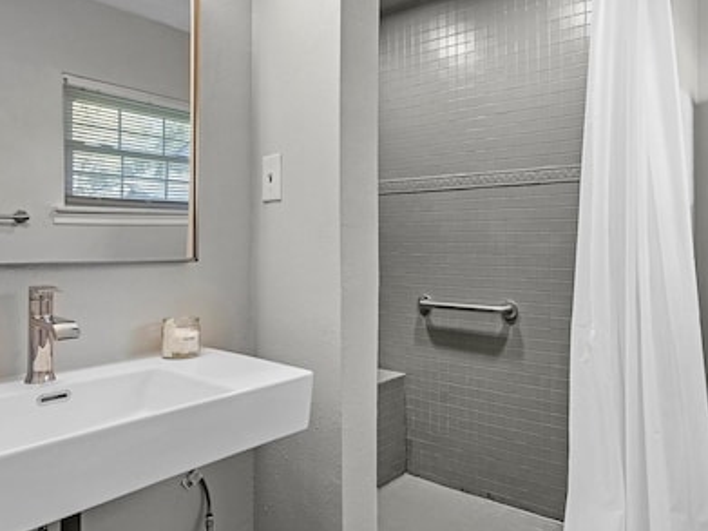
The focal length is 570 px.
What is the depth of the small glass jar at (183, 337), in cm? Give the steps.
Opposite edges: (181, 316), (181, 359)
Real size: about 9.8 cm
Size in the image = 359 - 316 = 43 px
Distance = focal length * real size / size in the image = 570 * 9.8 / 43 = 129.9 cm
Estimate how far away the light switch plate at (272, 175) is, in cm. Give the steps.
Opposite edges: (271, 153), (271, 203)
Real size: about 12.8 cm
Size in the image = 203 - 153 = 50 px
Distance = focal length * real size / size in the image = 570 * 12.8 / 50 = 145.9 cm
